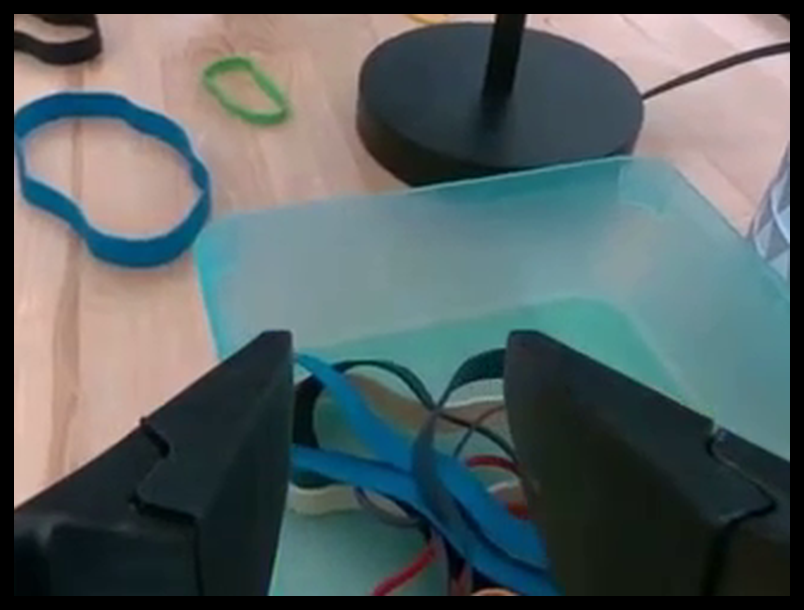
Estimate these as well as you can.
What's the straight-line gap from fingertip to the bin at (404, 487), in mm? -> 143 mm.
